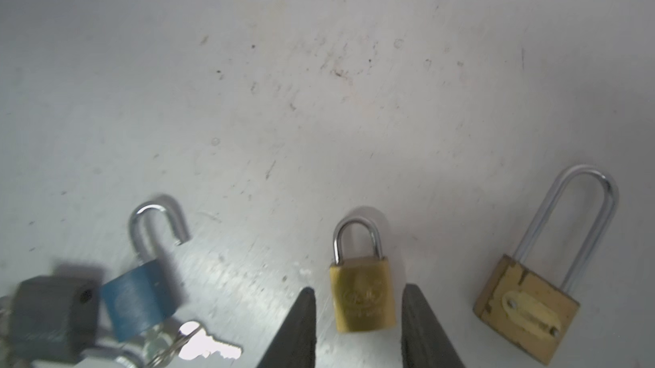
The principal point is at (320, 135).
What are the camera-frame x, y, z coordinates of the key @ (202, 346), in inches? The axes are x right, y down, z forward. -2.7, 3.2, 4.7
